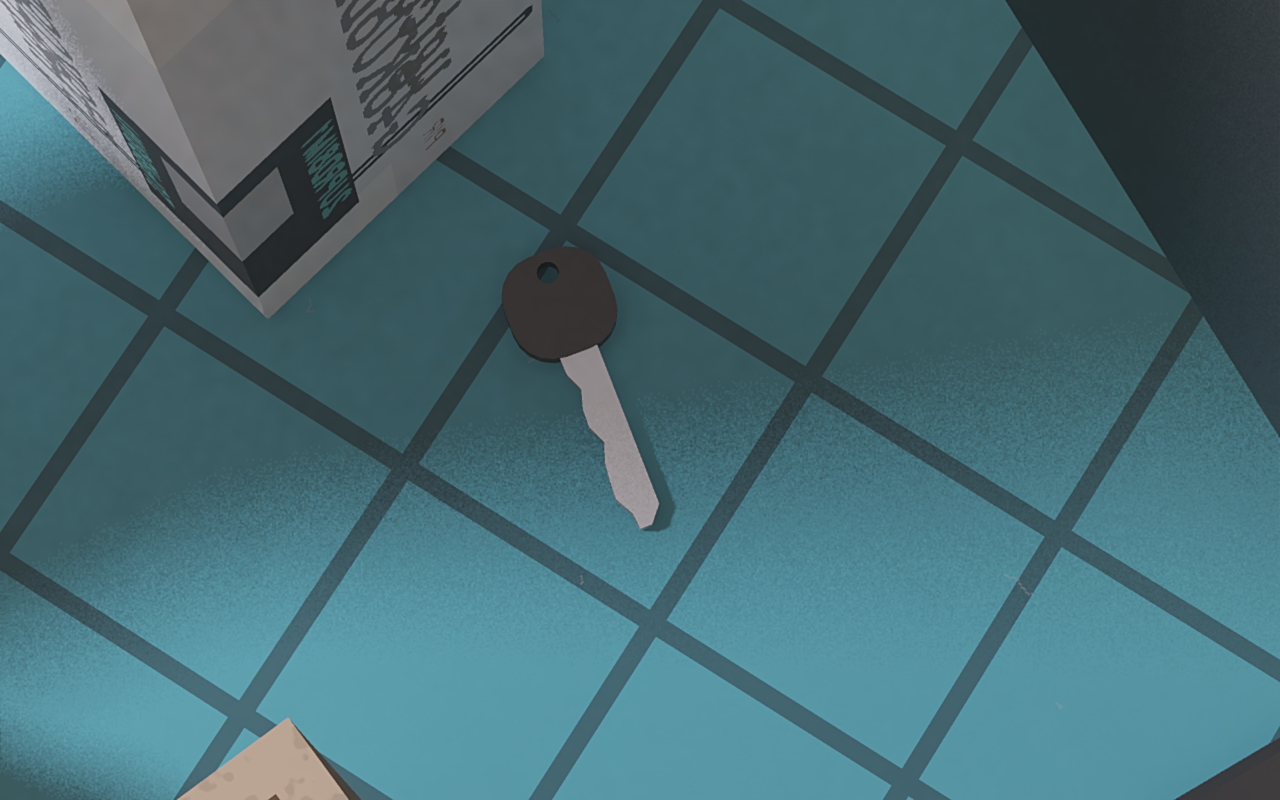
Prompt: Of the spot at pixel (214,96) and the key seen at (574,341), which one is farther from the camera?
Response: the key seen at (574,341)

Prompt: In three-dimensional space, how far apart are the spot at pixel (781,106) and the key seen at (574,341)?
Response: 5.8 cm

Prompt: Is the gap between the camera and the spot at pixel (1116,188) smaller than 100 cm?
Response: yes

Prompt: Estimate depth: the spot at pixel (781,106).
Response: 58.5 cm

Prompt: Which is closer: the spot at pixel (57,41), the spot at pixel (593,331)?
Response: the spot at pixel (57,41)

Prompt: what depth is the spot at pixel (226,630) at
Response: 56.4 cm

Prompt: Find the depth of the spot at pixel (9,60).
Response: 58.1 cm

